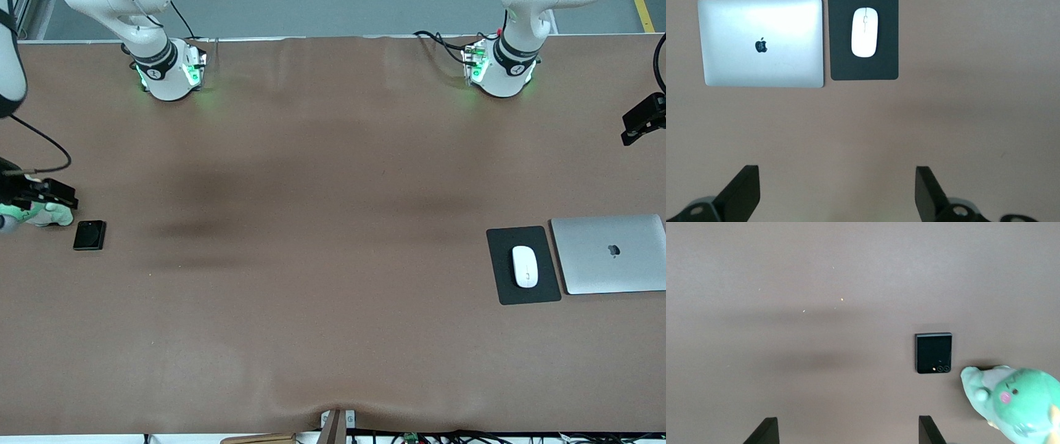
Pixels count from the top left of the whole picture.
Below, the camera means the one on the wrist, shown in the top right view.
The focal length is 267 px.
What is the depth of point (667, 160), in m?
0.723
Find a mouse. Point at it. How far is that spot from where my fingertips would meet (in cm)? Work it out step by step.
Where the fingertips would meet: at (836, 179), depth ~ 16.4 cm
Mouse: at (865, 32), depth ~ 61.5 cm
Forward = object depth - fingertip depth = 61.5 - 16.4 = 45.1 cm
Right of the fingertips ~ 3.6 cm
Down from the fingertips ~ -17.0 cm
Straight-line distance = sqrt(forward**2 + right**2 + down**2) = sqrt(45.1**2 + 3.6**2 + (-17.0)**2) = 48.3 cm
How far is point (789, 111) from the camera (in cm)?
67.6
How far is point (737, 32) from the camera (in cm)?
64.4
